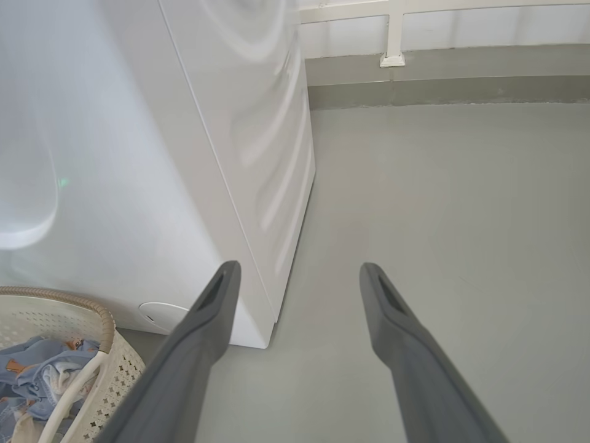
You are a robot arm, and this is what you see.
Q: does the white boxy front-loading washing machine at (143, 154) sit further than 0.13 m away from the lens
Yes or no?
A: Yes
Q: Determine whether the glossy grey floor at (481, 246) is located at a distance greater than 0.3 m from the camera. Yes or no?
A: Yes
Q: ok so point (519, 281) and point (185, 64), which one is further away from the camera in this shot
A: point (519, 281)
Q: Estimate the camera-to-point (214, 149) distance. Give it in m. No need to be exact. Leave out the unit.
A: 0.24
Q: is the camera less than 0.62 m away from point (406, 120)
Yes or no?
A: No
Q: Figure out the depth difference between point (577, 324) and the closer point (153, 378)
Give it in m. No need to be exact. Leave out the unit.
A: 0.33
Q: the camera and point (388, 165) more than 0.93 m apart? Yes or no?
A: No
